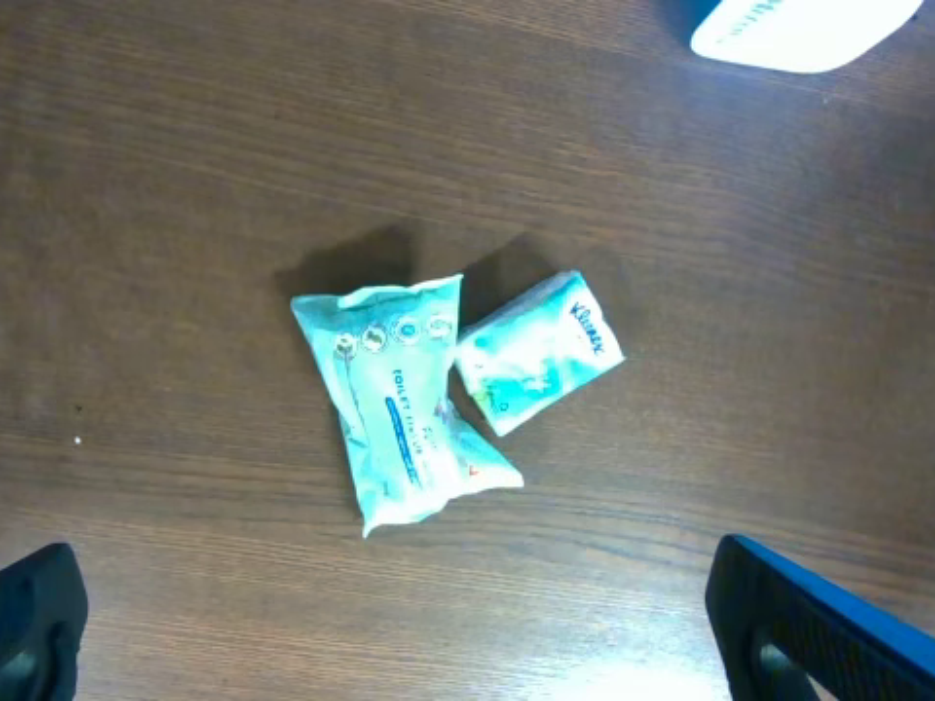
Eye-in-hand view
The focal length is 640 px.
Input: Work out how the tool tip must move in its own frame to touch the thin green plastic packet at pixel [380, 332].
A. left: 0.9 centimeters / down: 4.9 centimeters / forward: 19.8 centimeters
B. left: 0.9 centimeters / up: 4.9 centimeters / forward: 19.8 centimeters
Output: A. left: 0.9 centimeters / down: 4.9 centimeters / forward: 19.8 centimeters
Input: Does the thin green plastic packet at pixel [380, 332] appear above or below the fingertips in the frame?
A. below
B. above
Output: B. above
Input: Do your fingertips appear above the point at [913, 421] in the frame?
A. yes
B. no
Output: B. no
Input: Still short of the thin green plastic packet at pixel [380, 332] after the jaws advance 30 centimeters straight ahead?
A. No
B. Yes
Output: A. No
